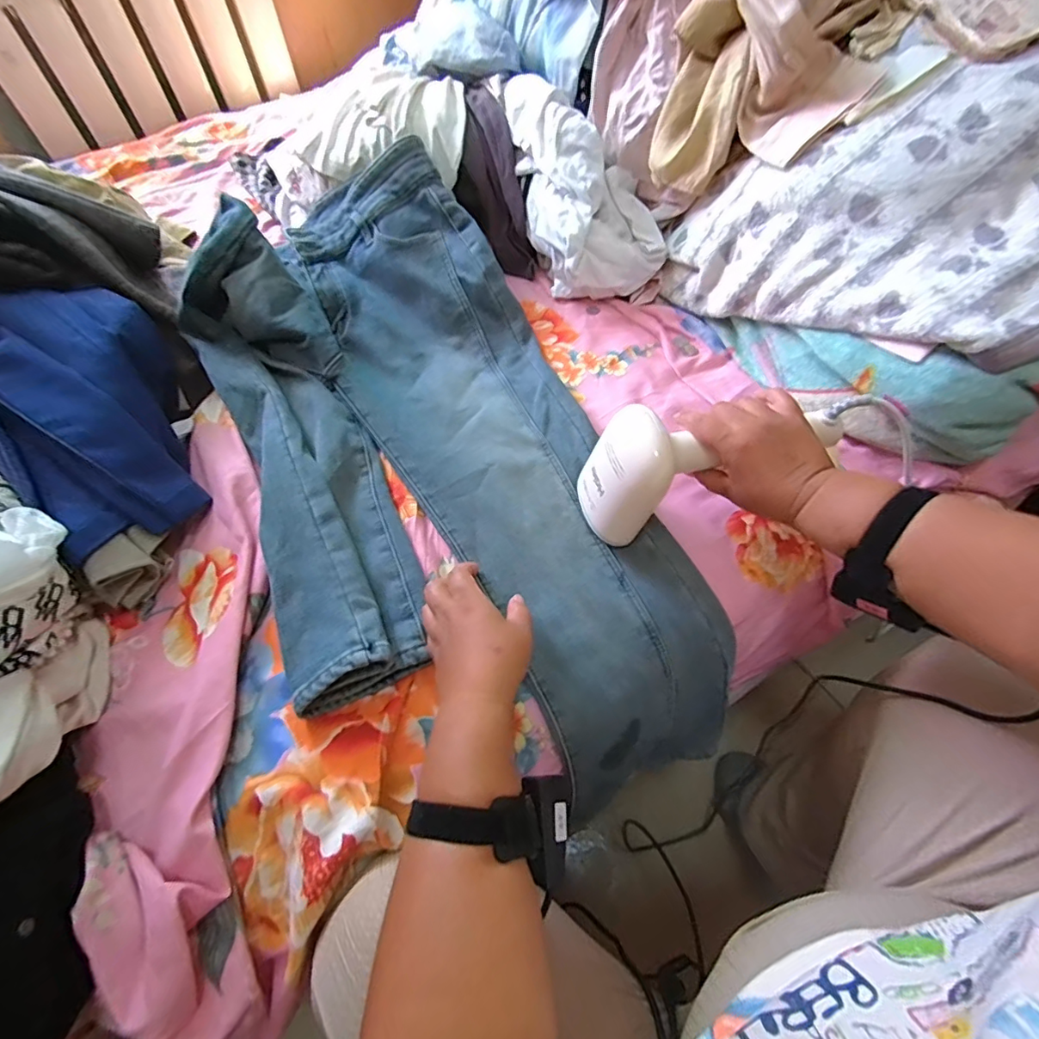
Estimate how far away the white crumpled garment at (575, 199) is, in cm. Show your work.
Endpoints: (530, 74), (620, 297)
Actual size ≈ 31.5 cm
Size in the image = √((620 - 530)² + (297 - 74)²) = 240 px
Focal length ≈ 520 px
Depth = focal length · actual size / size in the image = 520 · 31.5 / 240 = 68.2 cm
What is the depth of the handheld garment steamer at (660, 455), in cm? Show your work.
Endpoints: (587, 525), (822, 411)
Actual size ≈ 25.5 cm
Size in the image = √((822 - 587)² + (525 - 411)²) = 261 px
Depth = focal length · actual size / size in the image = 520 · 25.5 / 261 = 50.8 cm
